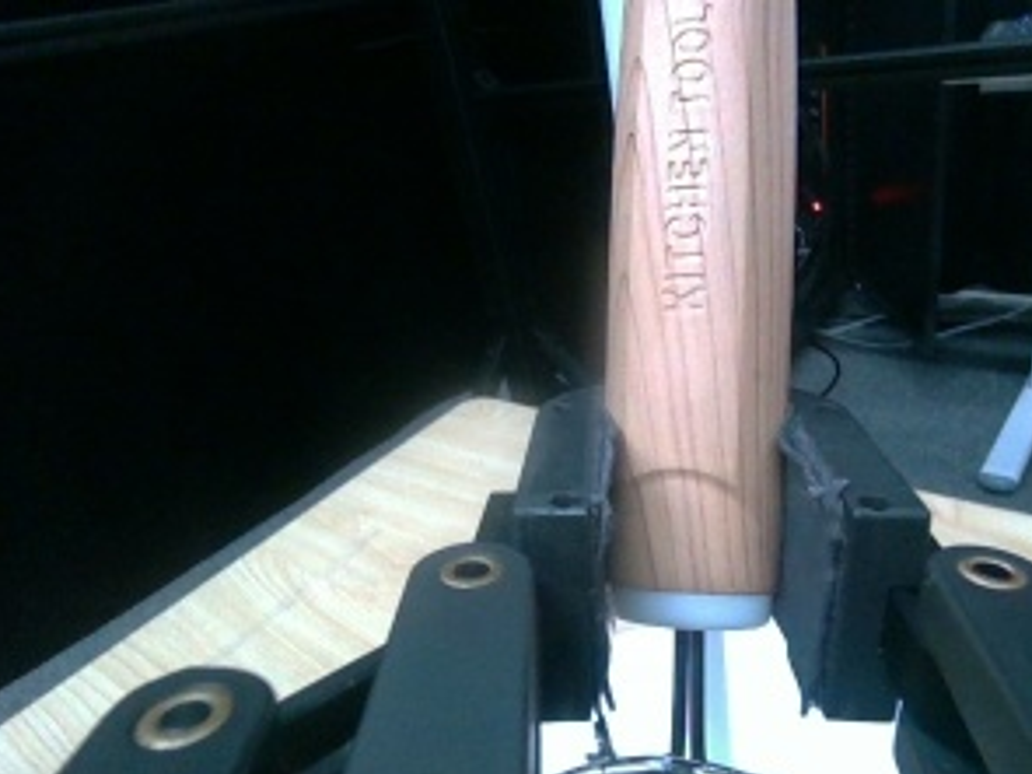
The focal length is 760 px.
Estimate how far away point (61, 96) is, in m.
0.901
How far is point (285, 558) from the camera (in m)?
0.553
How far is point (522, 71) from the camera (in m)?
1.395
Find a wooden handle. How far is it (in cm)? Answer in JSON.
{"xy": [708, 92], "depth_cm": 9.0}
